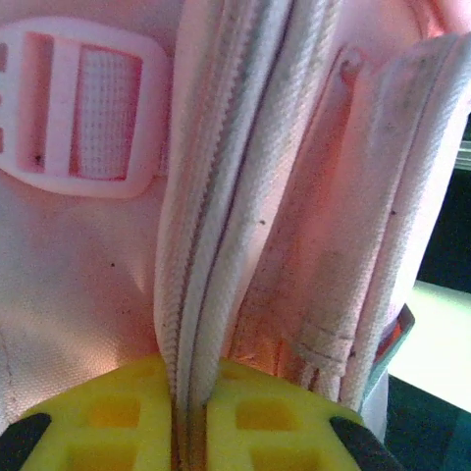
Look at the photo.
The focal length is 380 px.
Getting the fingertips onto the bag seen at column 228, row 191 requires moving 1cm to the right, 5cm up and 1cm back.
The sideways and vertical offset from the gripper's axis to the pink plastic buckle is 3cm to the left and 6cm up.
